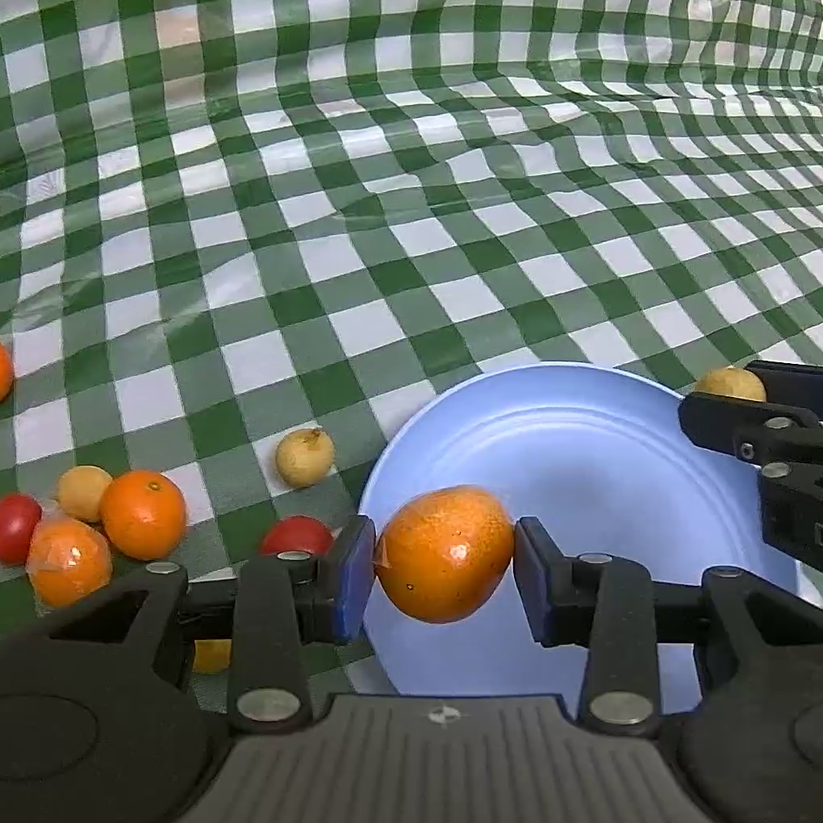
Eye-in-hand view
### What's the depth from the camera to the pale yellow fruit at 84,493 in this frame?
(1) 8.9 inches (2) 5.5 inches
1

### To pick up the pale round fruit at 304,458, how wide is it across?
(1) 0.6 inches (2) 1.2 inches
2

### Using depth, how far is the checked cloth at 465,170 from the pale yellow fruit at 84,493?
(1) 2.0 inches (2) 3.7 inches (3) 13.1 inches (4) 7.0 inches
3

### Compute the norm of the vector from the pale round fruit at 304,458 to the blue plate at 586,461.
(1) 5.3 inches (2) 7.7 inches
1

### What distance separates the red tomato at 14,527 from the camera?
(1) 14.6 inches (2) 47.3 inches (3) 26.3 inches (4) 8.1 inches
4

